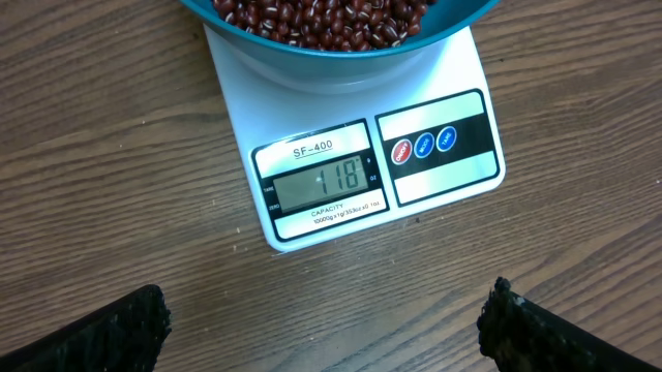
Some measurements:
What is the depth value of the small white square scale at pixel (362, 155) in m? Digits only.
0.196
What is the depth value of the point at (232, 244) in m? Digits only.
0.205
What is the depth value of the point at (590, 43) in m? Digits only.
0.234
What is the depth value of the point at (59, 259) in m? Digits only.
0.196
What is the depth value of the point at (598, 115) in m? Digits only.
0.231
